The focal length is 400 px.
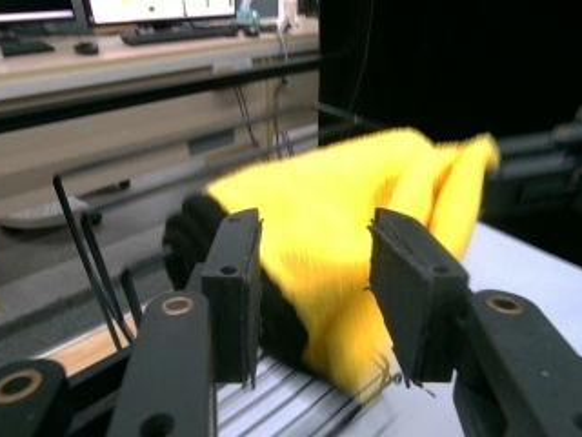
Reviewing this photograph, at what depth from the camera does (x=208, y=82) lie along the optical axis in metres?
1.098

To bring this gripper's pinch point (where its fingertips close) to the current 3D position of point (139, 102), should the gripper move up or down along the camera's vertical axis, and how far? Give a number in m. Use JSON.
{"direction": "up", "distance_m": 0.302}

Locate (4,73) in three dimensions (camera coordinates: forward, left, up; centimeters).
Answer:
(104.2, 78.5, 39.6)

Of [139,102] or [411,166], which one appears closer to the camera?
[411,166]

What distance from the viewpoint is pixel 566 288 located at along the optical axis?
20.92 inches

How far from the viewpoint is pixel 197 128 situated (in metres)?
1.511

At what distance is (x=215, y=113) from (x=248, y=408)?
132.1 cm

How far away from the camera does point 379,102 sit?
1527 millimetres

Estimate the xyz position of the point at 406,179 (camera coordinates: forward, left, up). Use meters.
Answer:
(0.177, -0.051, 0.017)

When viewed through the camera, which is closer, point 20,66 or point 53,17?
point 20,66

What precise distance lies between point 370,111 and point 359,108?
2.21 inches

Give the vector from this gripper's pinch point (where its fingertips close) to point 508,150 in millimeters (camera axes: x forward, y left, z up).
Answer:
(75, -97, 40)

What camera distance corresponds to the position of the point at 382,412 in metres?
0.379

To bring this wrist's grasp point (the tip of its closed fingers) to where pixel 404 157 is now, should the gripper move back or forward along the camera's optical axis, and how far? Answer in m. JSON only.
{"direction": "forward", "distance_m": 0.082}

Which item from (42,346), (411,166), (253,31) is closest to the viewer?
(411,166)

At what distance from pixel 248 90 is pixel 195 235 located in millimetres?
1491

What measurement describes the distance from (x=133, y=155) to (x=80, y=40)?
1.599 feet

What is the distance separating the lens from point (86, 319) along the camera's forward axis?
128.5 centimetres

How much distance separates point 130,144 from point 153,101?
423 millimetres

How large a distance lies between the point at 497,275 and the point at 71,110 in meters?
0.919

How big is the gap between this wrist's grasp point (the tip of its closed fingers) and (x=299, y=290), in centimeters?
4.7

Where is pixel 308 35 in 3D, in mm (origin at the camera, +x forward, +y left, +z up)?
(1613, -70, 747)

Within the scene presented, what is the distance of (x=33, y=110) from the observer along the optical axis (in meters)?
0.850

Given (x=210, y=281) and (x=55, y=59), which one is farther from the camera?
(x=55, y=59)

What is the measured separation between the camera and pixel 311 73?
168.6 centimetres

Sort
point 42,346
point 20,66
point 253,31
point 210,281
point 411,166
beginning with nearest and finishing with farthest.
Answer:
point 210,281 → point 411,166 → point 20,66 → point 42,346 → point 253,31

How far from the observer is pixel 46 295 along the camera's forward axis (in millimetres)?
1366
